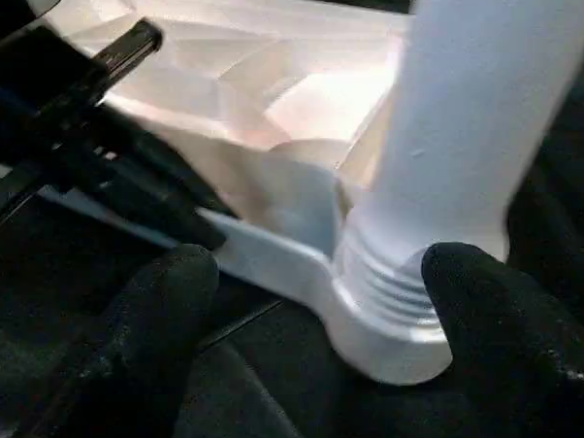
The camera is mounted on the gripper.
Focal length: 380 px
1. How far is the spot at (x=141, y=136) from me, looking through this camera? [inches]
I'd say 6.7 inches.
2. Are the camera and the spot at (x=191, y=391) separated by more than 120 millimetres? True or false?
true
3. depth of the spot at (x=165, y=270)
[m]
About 0.080 metres from the camera.
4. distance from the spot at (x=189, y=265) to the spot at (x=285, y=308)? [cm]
Estimated: 11.5 centimetres.
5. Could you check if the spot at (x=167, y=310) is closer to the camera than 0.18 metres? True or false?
true
